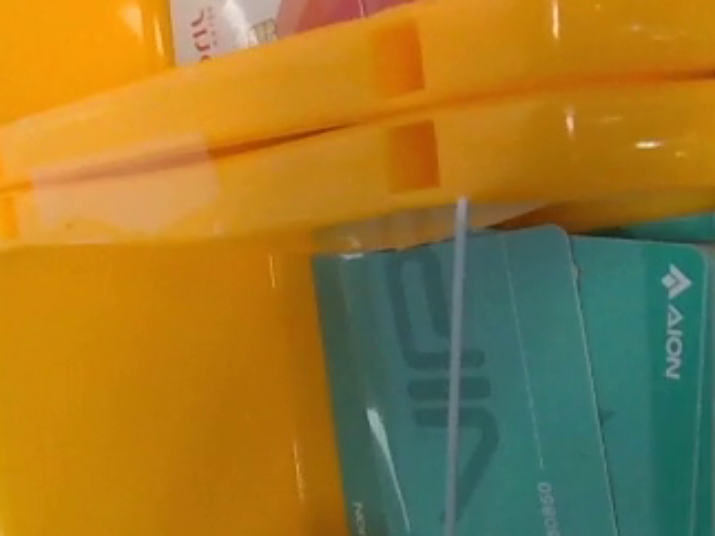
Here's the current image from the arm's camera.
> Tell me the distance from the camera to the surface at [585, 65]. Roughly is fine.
Roughly 7 centimetres
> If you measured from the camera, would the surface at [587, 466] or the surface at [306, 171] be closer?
The surface at [306, 171]
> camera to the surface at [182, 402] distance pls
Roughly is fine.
Roughly 19 centimetres
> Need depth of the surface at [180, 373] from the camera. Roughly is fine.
Roughly 19 centimetres
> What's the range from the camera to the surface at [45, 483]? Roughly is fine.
Roughly 17 centimetres
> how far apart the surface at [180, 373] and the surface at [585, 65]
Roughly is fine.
Roughly 14 centimetres
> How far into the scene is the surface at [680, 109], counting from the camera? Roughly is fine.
Roughly 8 centimetres
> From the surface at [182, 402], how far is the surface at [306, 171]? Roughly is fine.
Roughly 11 centimetres
